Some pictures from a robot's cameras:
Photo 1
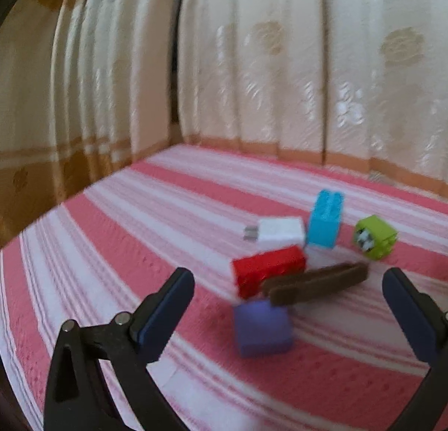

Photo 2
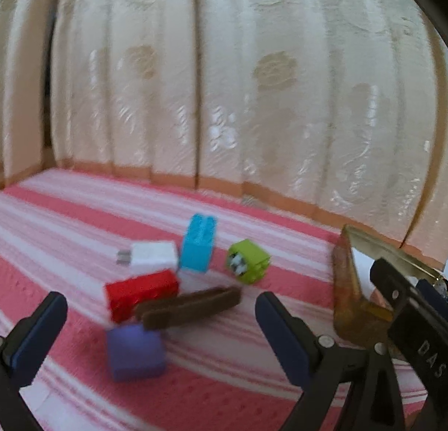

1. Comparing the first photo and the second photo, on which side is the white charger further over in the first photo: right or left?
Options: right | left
right
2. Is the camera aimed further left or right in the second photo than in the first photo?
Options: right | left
right
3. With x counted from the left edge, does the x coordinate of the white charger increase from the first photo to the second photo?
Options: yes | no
no
